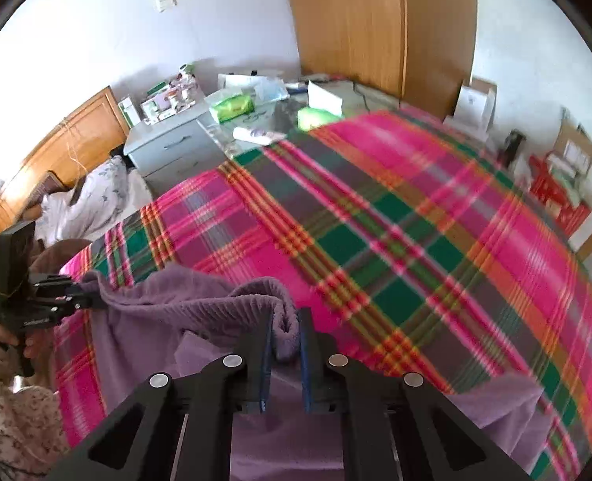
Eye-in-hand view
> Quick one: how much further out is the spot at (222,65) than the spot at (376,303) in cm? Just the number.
86.5
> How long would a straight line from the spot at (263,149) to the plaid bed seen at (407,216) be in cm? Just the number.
22.1
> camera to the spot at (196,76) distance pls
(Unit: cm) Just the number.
102.9
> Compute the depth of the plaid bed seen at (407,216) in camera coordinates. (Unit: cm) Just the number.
24.0
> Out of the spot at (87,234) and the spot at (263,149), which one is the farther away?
spot at (87,234)
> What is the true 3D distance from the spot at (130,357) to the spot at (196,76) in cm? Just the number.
138.5
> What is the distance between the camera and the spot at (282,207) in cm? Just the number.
26.7
